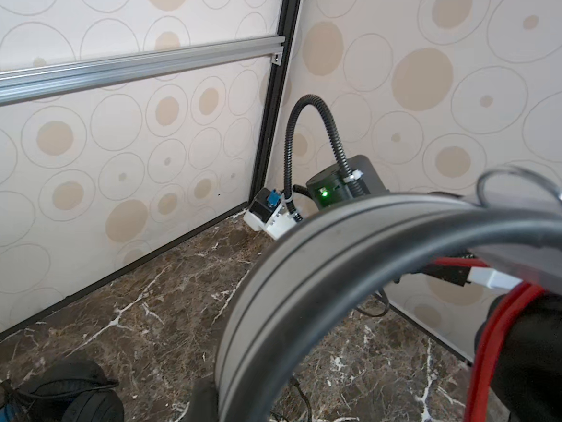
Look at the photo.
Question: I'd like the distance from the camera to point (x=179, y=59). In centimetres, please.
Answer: about 56.5 centimetres

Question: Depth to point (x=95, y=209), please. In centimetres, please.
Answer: about 60.2 centimetres

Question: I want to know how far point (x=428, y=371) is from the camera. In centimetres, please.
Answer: about 69.5 centimetres

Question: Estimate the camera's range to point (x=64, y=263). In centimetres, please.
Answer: about 60.1 centimetres

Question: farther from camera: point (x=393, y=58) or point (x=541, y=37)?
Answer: point (x=393, y=58)

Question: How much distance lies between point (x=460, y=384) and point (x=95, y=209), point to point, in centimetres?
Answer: about 78.8 centimetres

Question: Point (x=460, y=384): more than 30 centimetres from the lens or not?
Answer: yes

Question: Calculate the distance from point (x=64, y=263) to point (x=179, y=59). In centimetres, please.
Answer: about 44.6 centimetres

